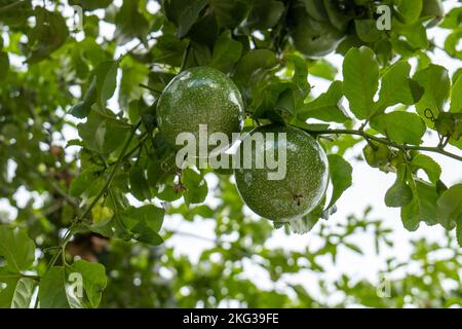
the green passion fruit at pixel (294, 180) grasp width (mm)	66
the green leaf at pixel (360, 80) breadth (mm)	25
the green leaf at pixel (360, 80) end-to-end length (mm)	50
